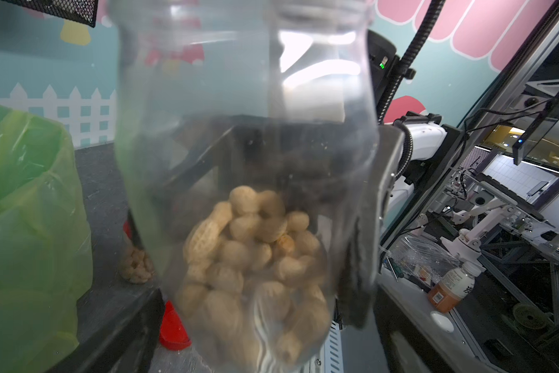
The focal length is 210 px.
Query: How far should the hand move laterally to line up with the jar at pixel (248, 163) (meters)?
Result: left 0.006 m
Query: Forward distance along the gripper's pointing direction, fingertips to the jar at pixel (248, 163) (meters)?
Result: 0.009 m
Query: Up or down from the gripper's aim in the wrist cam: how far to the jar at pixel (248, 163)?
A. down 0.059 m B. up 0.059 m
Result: B
